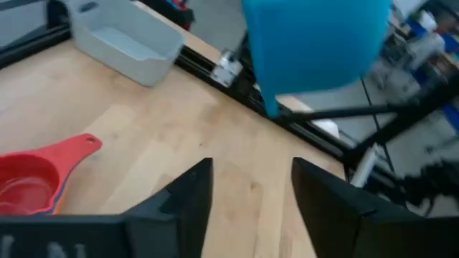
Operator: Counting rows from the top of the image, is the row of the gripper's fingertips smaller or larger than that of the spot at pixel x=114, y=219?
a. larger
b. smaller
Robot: b. smaller
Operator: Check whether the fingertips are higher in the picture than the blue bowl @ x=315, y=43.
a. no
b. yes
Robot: a. no
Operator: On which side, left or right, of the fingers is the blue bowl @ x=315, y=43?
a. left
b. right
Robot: b. right
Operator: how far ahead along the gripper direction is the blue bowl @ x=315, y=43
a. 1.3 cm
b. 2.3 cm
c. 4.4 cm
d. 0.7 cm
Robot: c. 4.4 cm
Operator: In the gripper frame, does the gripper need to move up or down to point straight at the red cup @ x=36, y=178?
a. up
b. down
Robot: b. down
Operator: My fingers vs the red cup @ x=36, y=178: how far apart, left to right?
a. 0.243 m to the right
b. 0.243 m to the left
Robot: b. 0.243 m to the left
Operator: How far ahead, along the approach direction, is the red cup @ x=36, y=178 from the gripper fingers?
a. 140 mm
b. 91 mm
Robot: a. 140 mm
